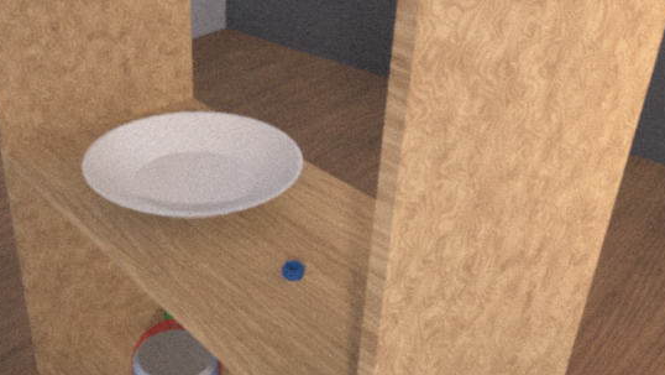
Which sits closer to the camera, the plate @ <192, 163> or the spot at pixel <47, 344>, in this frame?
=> plate @ <192, 163>
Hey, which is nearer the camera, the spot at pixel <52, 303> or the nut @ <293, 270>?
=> nut @ <293, 270>
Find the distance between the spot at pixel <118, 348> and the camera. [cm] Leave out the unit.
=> 75.5
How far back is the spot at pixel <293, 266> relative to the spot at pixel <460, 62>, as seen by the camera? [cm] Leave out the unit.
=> 21.5
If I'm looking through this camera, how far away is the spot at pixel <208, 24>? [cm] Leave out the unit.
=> 161.0
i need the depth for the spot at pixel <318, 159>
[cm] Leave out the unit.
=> 115.3
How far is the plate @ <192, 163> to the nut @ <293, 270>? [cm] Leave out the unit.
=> 15.5
